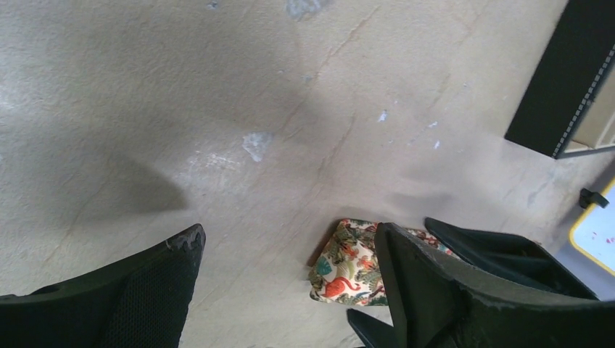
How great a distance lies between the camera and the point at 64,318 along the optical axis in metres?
0.063

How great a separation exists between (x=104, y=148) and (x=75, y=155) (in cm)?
1.0

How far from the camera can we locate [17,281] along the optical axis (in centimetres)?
13.3

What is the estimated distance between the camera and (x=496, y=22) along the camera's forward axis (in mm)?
213

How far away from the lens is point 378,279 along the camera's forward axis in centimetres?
21.0

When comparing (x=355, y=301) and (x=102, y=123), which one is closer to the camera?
(x=102, y=123)

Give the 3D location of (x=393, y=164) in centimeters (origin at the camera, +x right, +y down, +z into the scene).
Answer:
(5.9, -0.9, 22.8)

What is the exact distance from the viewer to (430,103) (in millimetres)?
217

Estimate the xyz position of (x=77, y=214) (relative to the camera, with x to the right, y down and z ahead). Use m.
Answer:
(-0.101, 0.016, 0.133)

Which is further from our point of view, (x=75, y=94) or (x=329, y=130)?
(x=329, y=130)

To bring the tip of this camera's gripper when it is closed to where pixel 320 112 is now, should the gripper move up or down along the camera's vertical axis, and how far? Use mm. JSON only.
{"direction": "up", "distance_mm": 61}

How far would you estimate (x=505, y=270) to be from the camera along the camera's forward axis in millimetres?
177

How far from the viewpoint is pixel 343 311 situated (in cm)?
29.4

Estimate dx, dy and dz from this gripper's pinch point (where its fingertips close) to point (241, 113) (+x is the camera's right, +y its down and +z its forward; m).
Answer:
(-0.026, -0.055, 0.001)

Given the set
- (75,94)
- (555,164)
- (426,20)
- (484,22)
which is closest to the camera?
(75,94)

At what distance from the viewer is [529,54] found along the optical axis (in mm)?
253

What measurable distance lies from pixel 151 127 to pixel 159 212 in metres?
0.044

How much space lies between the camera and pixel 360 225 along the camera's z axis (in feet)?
0.744

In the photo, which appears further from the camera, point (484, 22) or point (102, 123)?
point (484, 22)

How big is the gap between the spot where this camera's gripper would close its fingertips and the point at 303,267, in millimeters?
93

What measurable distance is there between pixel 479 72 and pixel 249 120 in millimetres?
180

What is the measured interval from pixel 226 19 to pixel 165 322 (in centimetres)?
11.7

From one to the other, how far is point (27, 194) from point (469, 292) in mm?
156

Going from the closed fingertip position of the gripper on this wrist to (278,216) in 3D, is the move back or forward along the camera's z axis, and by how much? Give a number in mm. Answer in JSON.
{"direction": "forward", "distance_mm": 45}

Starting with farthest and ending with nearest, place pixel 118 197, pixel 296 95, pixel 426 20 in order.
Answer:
pixel 426 20 > pixel 296 95 > pixel 118 197

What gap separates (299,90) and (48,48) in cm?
10.0

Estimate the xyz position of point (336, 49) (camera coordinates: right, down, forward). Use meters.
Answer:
(0.012, -0.065, 0.159)
